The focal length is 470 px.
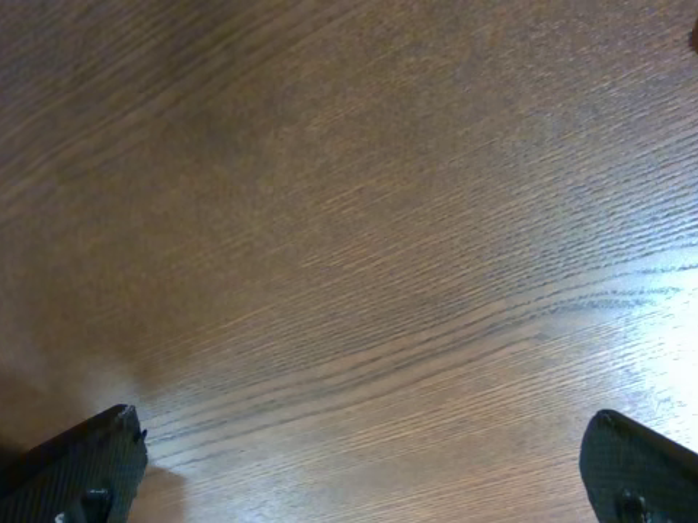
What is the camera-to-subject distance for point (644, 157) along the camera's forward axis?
0.630 ft

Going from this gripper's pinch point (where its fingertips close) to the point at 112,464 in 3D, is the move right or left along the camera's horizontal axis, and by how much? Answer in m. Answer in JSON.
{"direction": "left", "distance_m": 0.045}

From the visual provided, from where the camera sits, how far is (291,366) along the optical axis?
25.3 cm

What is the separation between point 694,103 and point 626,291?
0.270 ft

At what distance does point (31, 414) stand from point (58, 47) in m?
0.218

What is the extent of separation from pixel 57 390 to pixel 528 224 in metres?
0.282

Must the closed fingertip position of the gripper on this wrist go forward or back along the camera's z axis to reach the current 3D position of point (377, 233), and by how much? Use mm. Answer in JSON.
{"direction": "forward", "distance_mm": 127}

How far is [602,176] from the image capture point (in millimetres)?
197

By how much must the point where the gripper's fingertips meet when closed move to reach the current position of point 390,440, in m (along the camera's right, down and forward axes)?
(0.020, 0.064, 0.162)

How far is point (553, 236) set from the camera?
208 mm

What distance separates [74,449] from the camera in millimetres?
75

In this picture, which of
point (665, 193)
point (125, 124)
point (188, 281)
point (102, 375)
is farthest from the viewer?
point (102, 375)

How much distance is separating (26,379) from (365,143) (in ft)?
0.815

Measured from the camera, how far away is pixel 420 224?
0.712ft

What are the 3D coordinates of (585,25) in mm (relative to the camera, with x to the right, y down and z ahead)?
(93, -93, 181)

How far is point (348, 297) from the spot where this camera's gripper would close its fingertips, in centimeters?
14.1

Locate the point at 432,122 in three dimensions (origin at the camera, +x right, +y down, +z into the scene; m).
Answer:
(0.036, -0.060, 0.202)

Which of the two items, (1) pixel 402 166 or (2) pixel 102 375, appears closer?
(1) pixel 402 166

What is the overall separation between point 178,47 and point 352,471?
9.27 inches

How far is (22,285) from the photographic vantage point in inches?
10.47

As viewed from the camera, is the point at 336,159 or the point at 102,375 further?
the point at 102,375

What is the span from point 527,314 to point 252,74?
0.167 meters

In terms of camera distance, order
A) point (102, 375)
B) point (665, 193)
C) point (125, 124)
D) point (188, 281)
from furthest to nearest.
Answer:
point (102, 375), point (188, 281), point (125, 124), point (665, 193)

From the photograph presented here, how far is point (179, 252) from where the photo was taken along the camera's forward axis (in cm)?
24.2

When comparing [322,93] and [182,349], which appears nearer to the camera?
[322,93]

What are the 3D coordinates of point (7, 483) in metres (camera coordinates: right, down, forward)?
(-0.046, 0.030, 0.064)

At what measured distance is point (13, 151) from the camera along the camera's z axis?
0.241 m
